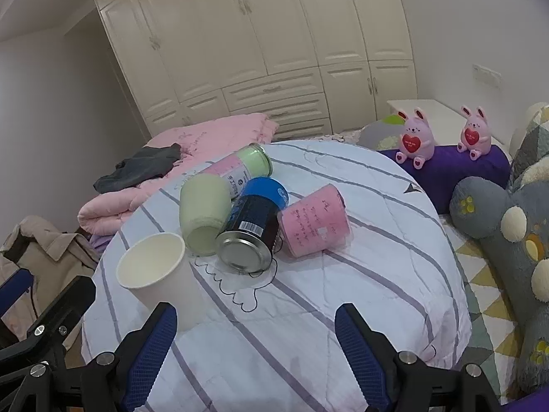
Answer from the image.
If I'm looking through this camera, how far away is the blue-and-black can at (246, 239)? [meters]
Roughly 0.259m.

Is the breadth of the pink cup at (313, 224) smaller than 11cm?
Yes

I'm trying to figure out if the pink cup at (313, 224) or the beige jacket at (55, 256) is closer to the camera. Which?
The pink cup is closer.

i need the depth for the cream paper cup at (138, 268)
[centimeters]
Approximately 24.3cm.

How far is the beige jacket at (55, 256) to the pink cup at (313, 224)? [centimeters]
Straight line: 91.9cm.

